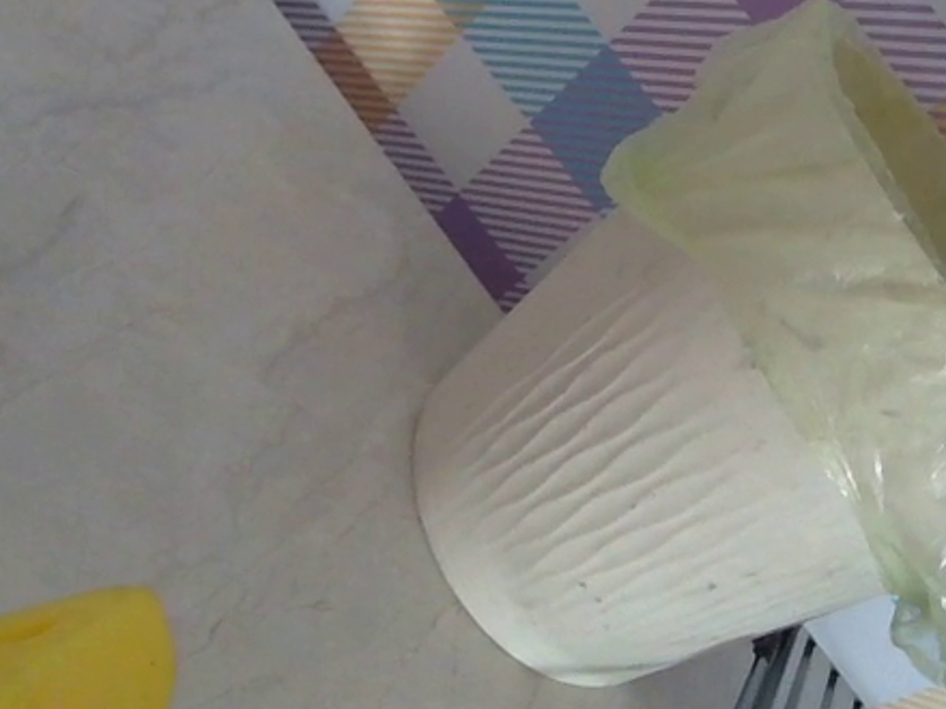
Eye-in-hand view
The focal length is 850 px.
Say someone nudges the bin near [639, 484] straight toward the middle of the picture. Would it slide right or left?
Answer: Left
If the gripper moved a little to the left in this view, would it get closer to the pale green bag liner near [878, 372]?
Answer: No
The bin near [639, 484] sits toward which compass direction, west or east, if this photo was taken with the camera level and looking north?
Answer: East
